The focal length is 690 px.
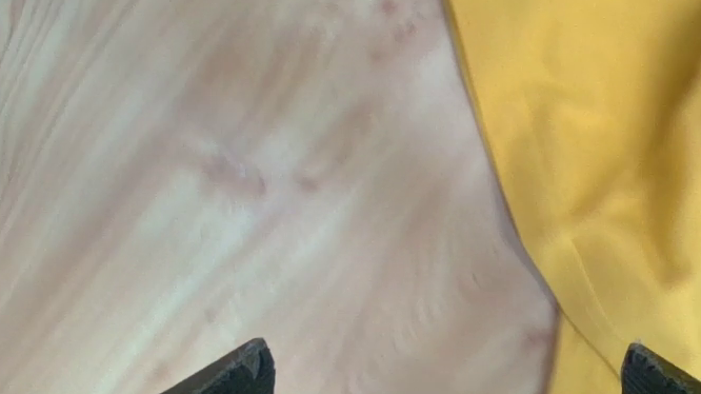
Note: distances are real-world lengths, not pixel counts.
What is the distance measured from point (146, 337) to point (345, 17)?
0.16m

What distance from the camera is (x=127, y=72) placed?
0.27 m

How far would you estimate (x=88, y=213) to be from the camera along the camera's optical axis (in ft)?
0.95

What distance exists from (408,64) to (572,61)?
0.07m

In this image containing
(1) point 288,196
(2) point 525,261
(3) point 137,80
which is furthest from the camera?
(2) point 525,261

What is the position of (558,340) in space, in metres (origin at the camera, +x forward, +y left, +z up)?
(0.338, -0.107, -0.074)

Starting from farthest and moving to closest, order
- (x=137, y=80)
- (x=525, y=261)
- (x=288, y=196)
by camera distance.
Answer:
(x=525, y=261) → (x=288, y=196) → (x=137, y=80)

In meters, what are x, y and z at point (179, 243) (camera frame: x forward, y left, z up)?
(0.298, 0.070, -0.020)

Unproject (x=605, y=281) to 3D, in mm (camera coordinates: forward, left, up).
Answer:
(311, -122, -40)

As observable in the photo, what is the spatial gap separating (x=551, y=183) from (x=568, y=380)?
114 mm

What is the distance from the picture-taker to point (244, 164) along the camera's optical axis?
0.29 m

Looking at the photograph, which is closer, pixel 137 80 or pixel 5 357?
pixel 137 80

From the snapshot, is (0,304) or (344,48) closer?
(344,48)

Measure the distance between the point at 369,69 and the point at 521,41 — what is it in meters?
0.06

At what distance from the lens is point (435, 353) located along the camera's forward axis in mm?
333

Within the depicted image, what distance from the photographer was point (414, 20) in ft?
0.89

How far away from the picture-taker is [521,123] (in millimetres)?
290

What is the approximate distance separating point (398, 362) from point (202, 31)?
0.570 ft

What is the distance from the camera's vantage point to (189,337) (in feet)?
1.04

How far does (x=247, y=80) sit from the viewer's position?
0.28 metres

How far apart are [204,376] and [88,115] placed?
0.18 m

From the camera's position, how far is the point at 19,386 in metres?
0.32
